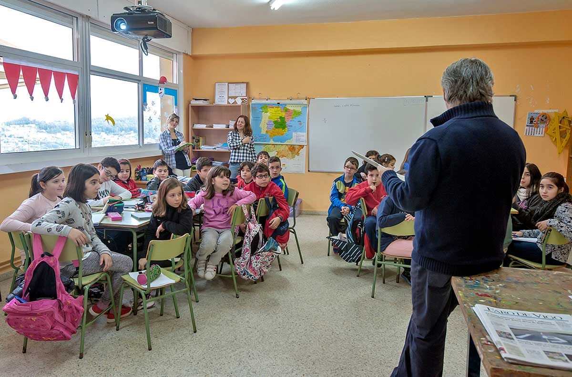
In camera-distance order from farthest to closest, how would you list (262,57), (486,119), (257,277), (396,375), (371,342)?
(262,57)
(257,277)
(371,342)
(396,375)
(486,119)

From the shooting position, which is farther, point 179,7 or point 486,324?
point 179,7

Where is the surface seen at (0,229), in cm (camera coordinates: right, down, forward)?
(-185, 27, 262)

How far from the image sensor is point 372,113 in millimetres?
6352

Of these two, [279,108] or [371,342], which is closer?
[371,342]

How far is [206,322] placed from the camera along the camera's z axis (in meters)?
2.89

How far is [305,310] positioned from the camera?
3121 mm

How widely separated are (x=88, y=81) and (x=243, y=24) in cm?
271

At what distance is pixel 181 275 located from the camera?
3297 millimetres

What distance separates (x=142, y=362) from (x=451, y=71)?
7.32 feet

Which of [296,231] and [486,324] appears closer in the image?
[486,324]

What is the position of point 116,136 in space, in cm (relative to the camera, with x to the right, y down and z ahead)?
(-224, -69, 534)

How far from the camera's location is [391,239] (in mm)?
3408

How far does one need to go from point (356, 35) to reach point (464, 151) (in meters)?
5.22

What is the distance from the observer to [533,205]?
11.7ft

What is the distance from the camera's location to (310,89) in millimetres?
6602

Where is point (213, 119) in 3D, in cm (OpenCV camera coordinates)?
(-126, -121, 708)

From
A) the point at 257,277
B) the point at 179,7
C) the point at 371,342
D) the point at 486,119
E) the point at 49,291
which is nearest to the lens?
the point at 486,119

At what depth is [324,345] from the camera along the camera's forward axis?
2.60 m

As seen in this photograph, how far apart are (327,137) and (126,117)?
3.06 metres

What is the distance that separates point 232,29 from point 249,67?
2.09ft

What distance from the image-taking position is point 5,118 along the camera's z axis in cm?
378

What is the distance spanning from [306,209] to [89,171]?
449cm
